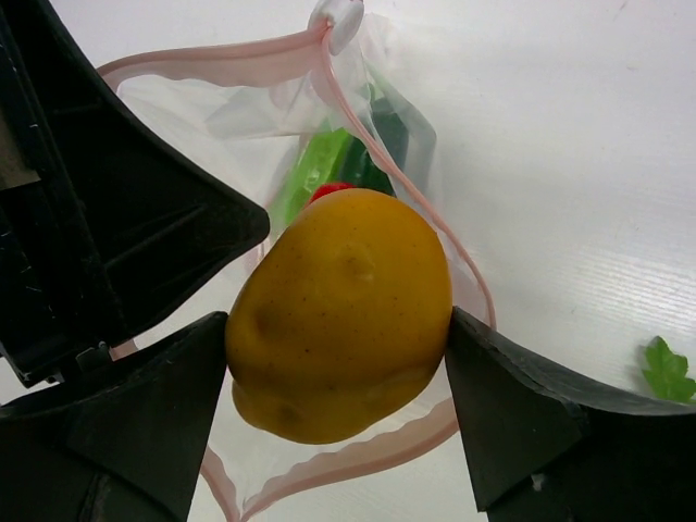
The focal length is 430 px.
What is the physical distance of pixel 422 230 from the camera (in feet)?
0.44

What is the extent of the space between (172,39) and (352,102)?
0.23m

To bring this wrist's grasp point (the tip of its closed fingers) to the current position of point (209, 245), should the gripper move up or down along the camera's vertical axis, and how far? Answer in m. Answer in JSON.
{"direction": "up", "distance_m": 0.026}

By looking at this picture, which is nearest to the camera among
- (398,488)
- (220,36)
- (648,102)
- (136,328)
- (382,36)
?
(136,328)

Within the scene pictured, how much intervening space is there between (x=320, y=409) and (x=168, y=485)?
0.139 feet

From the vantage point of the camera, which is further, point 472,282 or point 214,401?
point 472,282

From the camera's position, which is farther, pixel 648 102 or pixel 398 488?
pixel 398 488

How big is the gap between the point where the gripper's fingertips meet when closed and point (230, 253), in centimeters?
4.8

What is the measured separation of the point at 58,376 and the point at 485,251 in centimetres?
27.1

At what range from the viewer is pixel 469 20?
1.079 feet

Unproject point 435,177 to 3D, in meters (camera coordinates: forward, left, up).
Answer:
(0.328, -0.065, 0.066)

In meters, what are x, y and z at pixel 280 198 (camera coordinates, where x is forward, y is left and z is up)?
(0.366, 0.060, 0.056)

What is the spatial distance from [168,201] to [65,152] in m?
0.03

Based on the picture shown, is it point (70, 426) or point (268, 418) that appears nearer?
point (70, 426)

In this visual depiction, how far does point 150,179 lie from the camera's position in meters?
0.13

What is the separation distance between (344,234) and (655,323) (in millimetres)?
248

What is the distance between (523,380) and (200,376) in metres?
0.09

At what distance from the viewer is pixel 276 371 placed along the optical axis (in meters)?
0.12

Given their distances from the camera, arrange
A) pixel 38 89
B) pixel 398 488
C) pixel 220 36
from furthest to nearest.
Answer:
1. pixel 220 36
2. pixel 398 488
3. pixel 38 89

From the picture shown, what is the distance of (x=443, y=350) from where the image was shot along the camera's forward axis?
134mm

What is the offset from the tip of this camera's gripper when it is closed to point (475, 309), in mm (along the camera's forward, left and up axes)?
(160, -95, -13)

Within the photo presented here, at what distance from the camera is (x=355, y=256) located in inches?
4.67

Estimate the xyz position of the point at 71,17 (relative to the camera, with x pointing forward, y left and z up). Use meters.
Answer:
(0.501, 0.329, 0.290)

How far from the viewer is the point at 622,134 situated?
284 millimetres

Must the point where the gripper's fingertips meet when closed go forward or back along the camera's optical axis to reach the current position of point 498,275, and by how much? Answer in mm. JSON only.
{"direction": "forward", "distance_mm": 156}

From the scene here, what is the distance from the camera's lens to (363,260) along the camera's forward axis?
119mm

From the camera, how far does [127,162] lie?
0.401 ft
